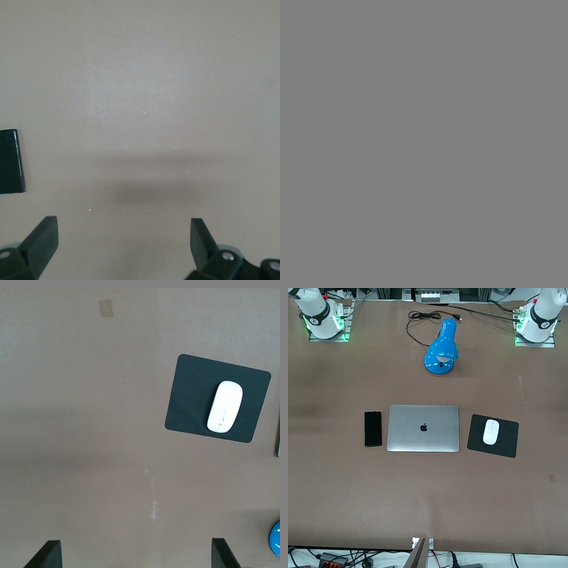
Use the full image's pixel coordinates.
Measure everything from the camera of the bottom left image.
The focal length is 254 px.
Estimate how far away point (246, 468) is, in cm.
61.3
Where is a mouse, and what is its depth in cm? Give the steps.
Position in the image: (225, 405)
Endpoints: (217, 432), (233, 382)
Size in pixels = √((233 - 217)² + (432 - 382)²) = 52 px
Actual size ≈ 11.1 cm
Distance from the camera = focal length × actual size / size in pixels = 254 × 11.1 / 52 = 54.2 cm
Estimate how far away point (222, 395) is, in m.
0.533
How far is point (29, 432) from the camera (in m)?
0.556
